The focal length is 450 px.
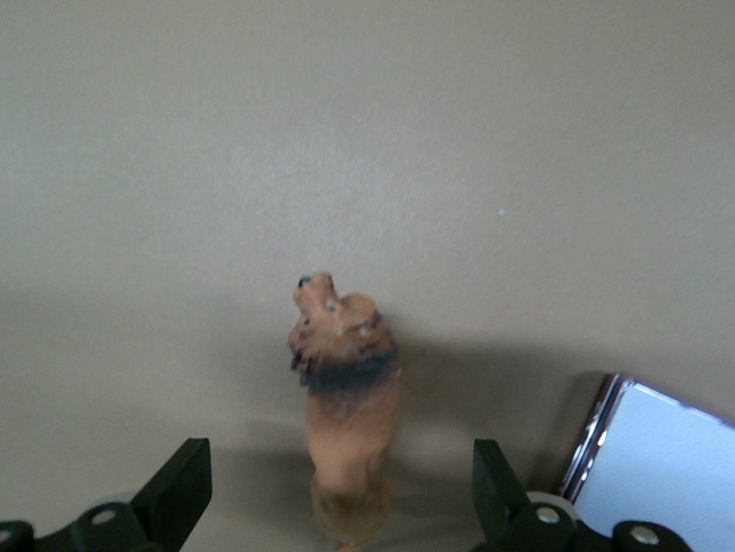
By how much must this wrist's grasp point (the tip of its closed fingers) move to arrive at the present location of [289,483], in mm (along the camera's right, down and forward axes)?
(-26, 28, 34)

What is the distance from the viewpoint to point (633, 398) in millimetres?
179

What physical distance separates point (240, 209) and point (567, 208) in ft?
0.467

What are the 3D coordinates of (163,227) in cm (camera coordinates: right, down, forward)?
(-9.4, -2.4, 20.1)

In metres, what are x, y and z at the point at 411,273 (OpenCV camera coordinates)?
(0.018, -0.003, 0.193)

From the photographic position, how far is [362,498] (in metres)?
0.152

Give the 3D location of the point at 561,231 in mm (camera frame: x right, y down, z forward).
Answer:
(81, -21, 189)

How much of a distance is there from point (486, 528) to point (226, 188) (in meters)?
0.166

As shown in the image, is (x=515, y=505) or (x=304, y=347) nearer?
(x=515, y=505)

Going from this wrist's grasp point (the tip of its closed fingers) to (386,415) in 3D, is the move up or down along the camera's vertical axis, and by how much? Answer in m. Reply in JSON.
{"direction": "up", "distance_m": 0.018}

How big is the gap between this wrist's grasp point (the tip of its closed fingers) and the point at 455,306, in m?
0.075

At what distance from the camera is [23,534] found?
0.097 meters

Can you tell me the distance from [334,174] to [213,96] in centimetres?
6.6

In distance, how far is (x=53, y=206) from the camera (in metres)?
0.205

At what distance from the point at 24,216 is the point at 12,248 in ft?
0.053

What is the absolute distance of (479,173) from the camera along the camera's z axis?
0.191 metres

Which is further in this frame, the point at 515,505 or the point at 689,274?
the point at 689,274

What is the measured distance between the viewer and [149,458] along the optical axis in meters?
0.203

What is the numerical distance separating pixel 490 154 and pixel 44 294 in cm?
21.3

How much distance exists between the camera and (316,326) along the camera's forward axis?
0.135 m

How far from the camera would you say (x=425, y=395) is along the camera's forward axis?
19.3 cm

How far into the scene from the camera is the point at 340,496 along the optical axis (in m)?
0.150

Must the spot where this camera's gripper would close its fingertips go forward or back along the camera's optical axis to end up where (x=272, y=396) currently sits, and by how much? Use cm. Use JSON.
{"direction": "forward", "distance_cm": 3.4}

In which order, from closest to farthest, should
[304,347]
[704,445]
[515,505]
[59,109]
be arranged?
[515,505], [304,347], [704,445], [59,109]

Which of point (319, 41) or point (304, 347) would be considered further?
point (319, 41)

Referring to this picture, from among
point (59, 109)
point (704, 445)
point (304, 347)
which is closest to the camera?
point (304, 347)
